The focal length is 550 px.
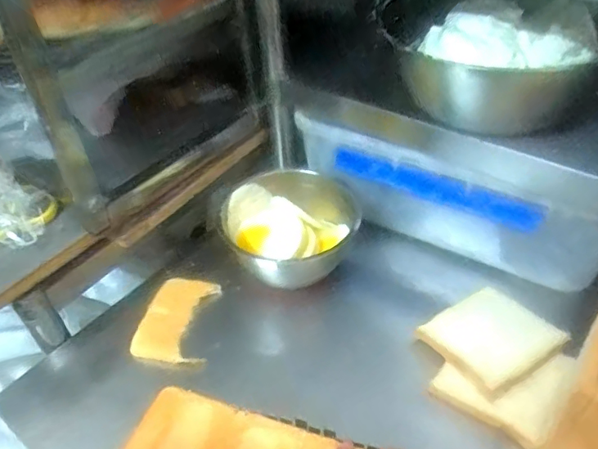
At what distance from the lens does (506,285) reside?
0.710m

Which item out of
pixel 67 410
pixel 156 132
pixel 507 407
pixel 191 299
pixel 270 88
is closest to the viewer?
pixel 507 407

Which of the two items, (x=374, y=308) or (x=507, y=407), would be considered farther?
(x=374, y=308)

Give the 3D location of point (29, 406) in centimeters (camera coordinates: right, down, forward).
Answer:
(-29.9, 20.2, 59.8)

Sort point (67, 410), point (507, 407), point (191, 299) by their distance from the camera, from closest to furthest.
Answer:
point (507, 407) → point (67, 410) → point (191, 299)

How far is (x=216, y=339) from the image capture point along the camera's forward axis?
65.1cm

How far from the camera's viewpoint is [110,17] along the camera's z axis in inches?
26.59

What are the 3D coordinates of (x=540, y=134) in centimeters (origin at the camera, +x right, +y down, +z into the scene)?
(25.7, -9.6, 58.7)

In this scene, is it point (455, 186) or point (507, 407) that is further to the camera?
point (455, 186)

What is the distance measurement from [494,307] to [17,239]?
54.1 cm

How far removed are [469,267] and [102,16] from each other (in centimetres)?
57.4

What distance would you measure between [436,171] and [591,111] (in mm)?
166

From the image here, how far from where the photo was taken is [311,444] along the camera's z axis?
0.417 metres

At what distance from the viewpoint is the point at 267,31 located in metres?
0.712

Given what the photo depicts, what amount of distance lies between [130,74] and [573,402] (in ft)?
2.072

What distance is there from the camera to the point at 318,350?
67.6cm

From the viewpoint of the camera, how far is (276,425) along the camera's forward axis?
43.0 cm

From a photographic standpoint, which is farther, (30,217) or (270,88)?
(270,88)

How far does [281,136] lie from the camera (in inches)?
32.01

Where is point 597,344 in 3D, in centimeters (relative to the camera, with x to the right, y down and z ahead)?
(27.0, 10.9, 49.9)

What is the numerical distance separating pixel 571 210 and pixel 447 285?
0.189 meters

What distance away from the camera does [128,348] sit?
0.629 metres

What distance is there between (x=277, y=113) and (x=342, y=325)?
30.7 centimetres
